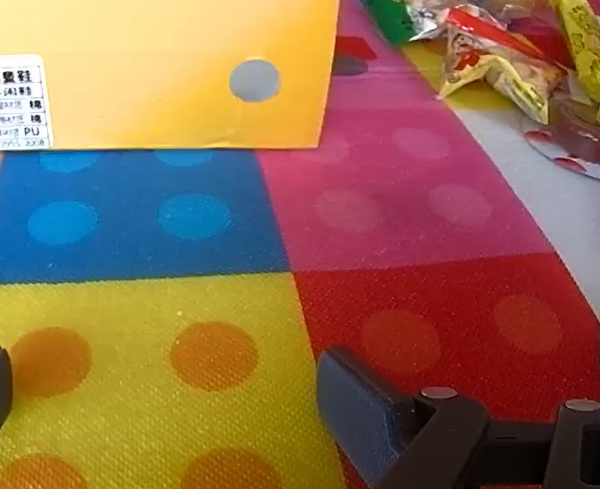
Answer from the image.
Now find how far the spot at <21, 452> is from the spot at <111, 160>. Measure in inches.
Around 4.8 in, point to point.
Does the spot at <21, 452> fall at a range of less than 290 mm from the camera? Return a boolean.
True
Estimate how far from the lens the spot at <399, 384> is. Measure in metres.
0.171 m from the camera.
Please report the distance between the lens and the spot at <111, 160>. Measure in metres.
0.232 m or so.
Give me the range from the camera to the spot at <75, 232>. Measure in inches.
7.9 in.
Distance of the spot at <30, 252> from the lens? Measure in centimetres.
19.1 cm or so.
